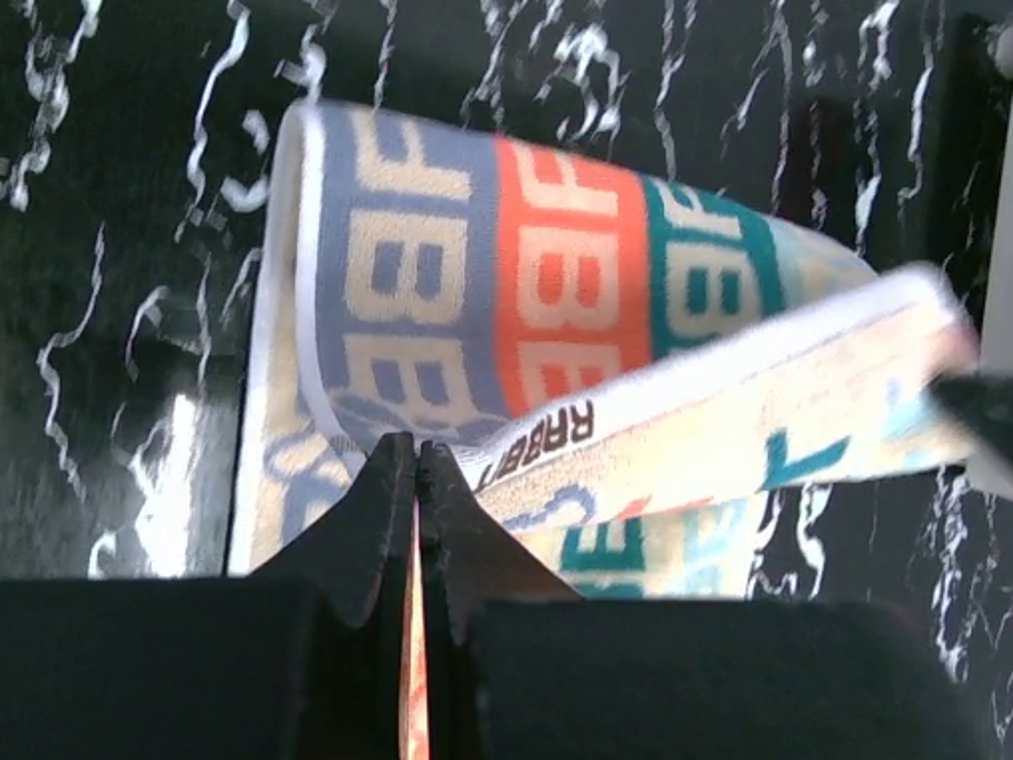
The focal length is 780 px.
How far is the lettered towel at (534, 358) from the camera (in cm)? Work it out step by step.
Real span ~ 23.1 cm
Endpoints: (251, 336), (923, 389)
Apparent span = sqrt((923 - 251)**2 + (389 - 336)**2) = 674 px
Distance from the camera = focal length * real span / apparent span = 780 * 23.1 / 674 = 26.7 cm
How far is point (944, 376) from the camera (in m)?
0.275
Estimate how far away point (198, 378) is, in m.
0.248
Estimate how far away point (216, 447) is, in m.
0.252
